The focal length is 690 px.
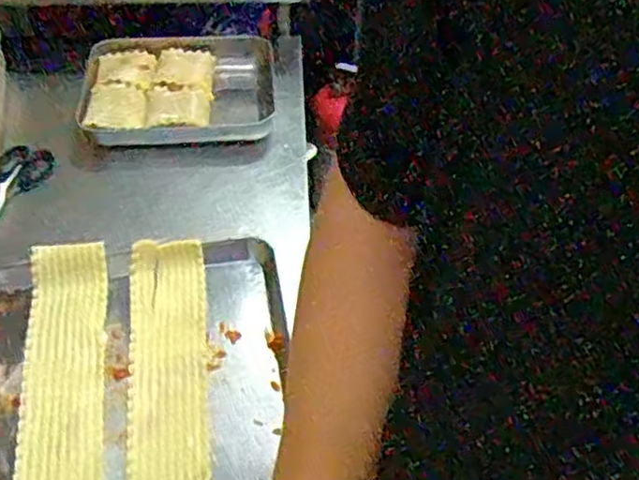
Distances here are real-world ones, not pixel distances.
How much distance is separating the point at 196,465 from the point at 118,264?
9.12 inches

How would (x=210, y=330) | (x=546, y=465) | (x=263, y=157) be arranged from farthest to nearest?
(x=263, y=157), (x=210, y=330), (x=546, y=465)

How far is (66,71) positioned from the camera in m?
0.925

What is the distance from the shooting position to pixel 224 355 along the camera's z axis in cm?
70.4

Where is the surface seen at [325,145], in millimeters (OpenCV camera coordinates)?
(8, -132, 963)

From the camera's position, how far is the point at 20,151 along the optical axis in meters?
0.817

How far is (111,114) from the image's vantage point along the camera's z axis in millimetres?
860

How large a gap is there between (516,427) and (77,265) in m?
0.497

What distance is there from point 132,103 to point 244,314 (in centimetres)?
33.3

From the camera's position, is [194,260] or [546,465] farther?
[194,260]

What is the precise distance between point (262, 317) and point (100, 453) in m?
0.205

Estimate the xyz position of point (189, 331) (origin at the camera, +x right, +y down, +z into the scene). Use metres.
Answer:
(-0.134, 0.094, 0.715)

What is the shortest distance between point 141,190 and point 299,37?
0.344m

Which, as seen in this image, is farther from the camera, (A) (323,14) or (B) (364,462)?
(A) (323,14)

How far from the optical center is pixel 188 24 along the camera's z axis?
1007mm

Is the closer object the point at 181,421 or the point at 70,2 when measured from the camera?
the point at 181,421

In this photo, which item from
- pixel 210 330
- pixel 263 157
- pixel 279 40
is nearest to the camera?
pixel 210 330

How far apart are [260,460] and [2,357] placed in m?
0.274

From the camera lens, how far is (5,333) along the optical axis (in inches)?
27.29

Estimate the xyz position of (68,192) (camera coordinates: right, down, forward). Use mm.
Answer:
(-298, -56, 815)

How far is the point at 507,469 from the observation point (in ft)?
1.324

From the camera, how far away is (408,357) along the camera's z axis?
421 mm

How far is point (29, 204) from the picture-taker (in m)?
0.792
